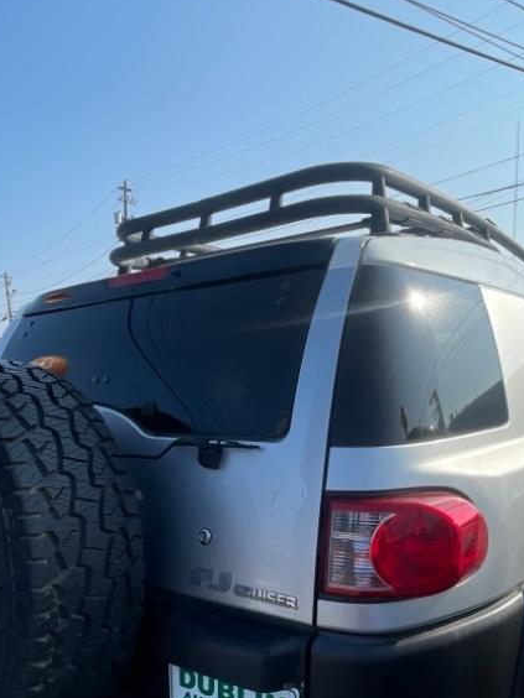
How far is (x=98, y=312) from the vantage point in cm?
240

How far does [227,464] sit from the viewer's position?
1.62m

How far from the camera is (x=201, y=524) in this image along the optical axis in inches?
64.9

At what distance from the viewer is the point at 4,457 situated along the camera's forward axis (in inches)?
59.6

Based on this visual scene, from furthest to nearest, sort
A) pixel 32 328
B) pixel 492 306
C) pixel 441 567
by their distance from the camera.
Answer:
pixel 32 328 → pixel 492 306 → pixel 441 567

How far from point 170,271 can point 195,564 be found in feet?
3.04

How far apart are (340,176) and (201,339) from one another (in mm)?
803

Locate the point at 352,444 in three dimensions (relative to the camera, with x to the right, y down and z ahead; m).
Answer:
(0.20, 0.22, 1.46)

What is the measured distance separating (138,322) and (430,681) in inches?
55.2

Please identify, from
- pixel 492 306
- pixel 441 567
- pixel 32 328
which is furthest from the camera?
pixel 32 328

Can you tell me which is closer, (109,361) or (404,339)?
(404,339)

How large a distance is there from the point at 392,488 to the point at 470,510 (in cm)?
23

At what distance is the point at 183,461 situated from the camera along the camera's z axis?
174cm

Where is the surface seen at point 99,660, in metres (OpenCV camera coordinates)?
(-0.39, 0.75, 1.53)

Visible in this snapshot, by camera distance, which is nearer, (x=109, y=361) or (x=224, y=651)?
(x=224, y=651)

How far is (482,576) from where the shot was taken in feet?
4.88

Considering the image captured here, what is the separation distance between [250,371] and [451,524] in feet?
2.16

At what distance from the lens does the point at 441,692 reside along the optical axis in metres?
1.35

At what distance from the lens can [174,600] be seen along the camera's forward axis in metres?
1.67

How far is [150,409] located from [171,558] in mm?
475

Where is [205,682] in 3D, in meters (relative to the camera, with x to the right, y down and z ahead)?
(-0.14, 0.82, 1.54)

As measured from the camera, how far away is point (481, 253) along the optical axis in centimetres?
227

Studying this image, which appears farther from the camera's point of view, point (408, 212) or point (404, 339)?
point (408, 212)
